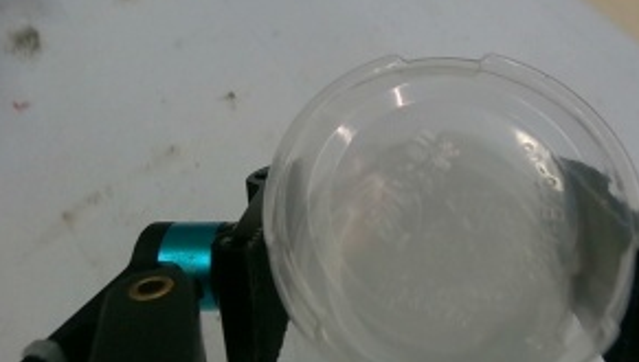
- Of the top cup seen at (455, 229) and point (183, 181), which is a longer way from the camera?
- Point (183, 181).
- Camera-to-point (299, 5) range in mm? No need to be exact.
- Roughly 344 millimeters.
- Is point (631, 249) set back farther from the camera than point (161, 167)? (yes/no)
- No.
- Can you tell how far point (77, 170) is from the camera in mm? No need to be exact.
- Roughly 307 millimeters.
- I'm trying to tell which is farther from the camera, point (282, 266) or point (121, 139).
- Point (121, 139).
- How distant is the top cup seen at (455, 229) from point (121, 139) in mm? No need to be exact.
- Roughly 273 millimeters.
